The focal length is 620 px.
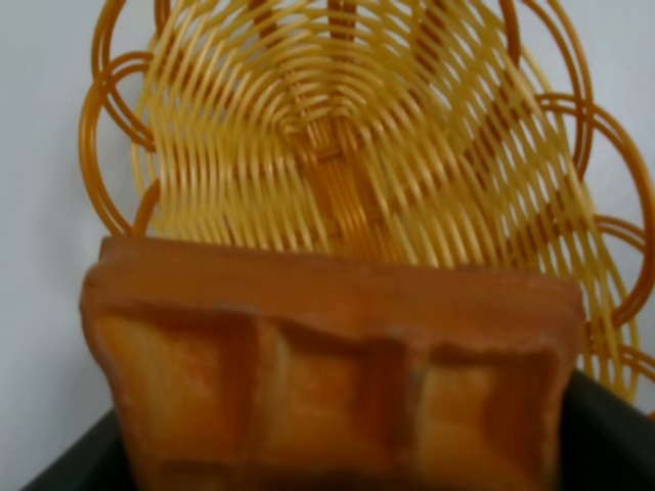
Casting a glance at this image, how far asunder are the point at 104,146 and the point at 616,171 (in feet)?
0.565

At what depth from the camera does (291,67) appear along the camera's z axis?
18.5cm

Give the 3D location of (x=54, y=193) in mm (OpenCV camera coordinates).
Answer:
(-90, -18, 203)

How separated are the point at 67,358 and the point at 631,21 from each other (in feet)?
0.728

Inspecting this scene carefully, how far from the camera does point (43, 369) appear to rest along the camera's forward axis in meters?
0.195

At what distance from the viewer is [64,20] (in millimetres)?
211

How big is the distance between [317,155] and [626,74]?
115 millimetres

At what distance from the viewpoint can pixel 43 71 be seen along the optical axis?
20.9 centimetres

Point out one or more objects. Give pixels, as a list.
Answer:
- bakery [328,372]

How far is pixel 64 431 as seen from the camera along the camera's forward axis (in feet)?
0.631

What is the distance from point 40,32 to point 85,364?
0.367ft

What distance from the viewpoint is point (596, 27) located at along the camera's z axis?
22.0 cm

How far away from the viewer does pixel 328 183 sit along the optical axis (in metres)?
0.188

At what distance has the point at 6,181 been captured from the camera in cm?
20.3

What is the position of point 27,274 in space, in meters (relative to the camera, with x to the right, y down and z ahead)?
(-0.097, 0.008, 0.199)
